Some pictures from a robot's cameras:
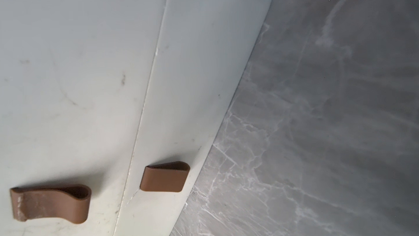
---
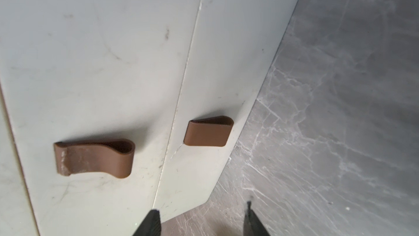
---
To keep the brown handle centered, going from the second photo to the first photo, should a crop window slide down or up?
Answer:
Down
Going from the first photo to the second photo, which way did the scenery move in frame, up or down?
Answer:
Up
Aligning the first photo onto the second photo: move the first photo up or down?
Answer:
Up
